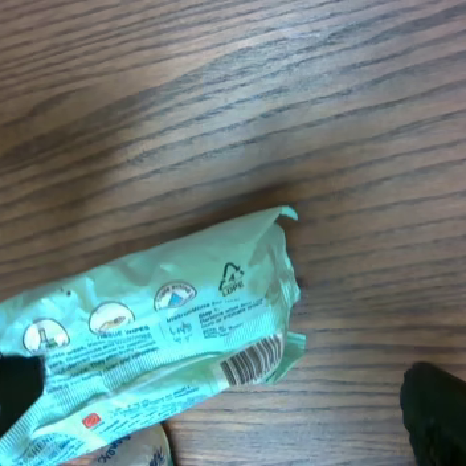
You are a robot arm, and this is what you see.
1. Sideways move to line up with the wipes packet at 156,331, please. (in centimetres)
1.3cm left
2. Along the line the hand is pointing, how far ahead of the fingertips does the wipes packet at 156,331 lie in centimetres?
3.1cm
